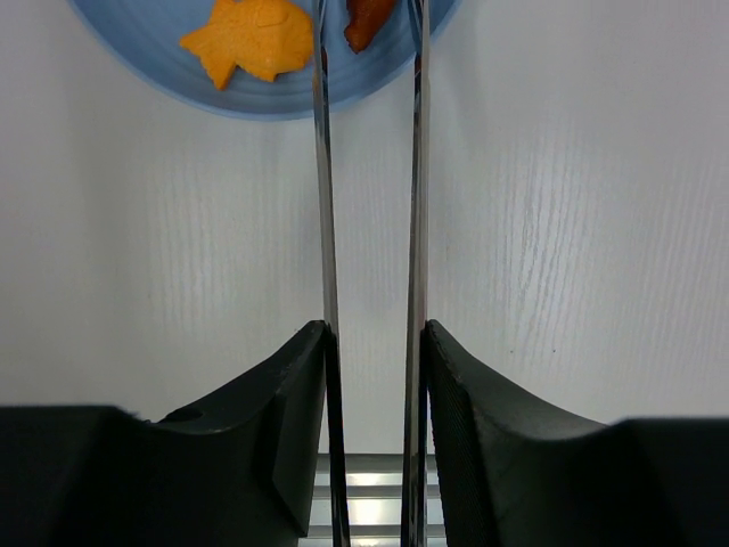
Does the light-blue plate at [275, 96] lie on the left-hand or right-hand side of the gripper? Looks like left.
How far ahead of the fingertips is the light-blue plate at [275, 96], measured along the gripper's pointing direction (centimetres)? About 12.3 cm, forward only.
